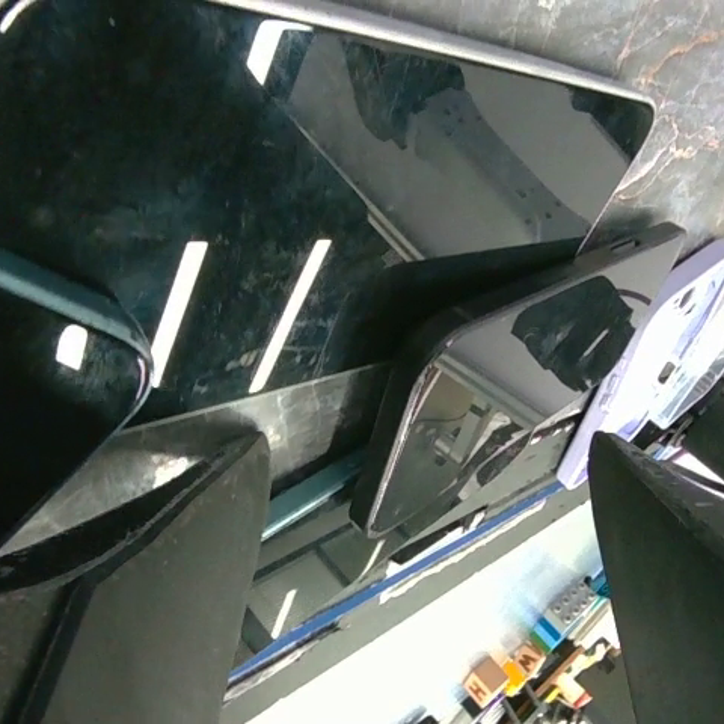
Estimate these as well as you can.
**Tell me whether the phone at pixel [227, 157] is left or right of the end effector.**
left

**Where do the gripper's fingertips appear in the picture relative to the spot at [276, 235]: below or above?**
below

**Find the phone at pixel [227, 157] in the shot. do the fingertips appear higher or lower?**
lower

